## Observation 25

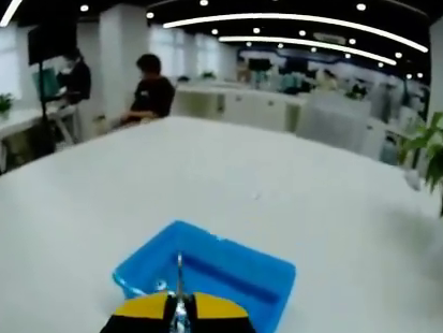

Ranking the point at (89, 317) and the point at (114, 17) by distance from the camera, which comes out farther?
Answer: The point at (114, 17)
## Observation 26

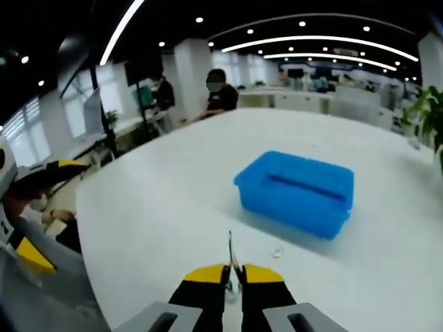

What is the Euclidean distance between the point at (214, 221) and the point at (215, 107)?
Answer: Approximately 2.04 m
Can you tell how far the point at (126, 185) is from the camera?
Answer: Approximately 0.41 m
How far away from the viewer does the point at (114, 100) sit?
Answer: Approximately 3.34 m
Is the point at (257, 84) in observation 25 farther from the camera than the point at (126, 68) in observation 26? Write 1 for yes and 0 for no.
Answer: 1
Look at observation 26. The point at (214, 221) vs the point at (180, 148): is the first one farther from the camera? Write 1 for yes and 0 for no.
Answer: 0
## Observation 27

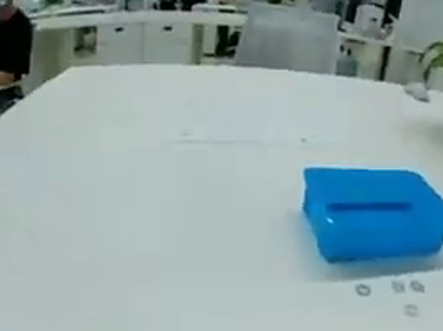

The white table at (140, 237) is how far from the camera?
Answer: Approximately 0.40 m
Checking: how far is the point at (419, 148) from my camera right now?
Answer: Approximately 0.64 m
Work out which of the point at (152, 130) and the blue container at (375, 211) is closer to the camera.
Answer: The blue container at (375, 211)
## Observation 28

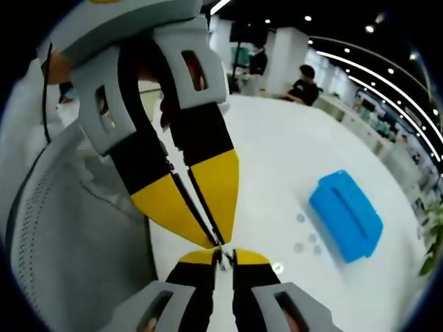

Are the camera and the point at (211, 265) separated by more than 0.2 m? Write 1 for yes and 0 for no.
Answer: 0
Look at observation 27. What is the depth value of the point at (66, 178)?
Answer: Approximately 0.50 m
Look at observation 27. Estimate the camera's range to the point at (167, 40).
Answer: Approximately 2.59 m
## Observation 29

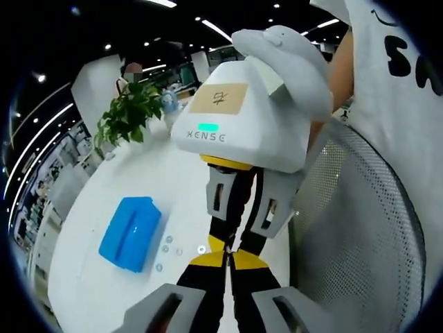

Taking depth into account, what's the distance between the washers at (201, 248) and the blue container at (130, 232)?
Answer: Approximately 0.21 m
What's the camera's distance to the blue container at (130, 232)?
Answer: Approximately 0.29 m
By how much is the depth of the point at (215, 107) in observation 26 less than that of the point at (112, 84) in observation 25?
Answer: 1.38 m
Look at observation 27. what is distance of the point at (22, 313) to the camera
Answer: Approximately 0.29 m
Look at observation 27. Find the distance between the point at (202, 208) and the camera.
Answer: Approximately 0.45 m
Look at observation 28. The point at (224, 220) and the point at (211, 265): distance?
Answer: Approximately 0.03 m
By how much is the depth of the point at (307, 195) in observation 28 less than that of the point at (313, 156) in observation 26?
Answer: 0.13 m
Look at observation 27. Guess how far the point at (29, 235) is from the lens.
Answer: Approximately 0.39 m
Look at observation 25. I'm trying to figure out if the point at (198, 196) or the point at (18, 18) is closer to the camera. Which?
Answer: The point at (198, 196)
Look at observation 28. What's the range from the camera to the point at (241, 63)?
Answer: Approximately 1.34 m
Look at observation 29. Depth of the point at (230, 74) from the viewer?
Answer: Approximately 0.05 m
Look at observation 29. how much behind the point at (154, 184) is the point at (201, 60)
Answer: Approximately 3.92 m
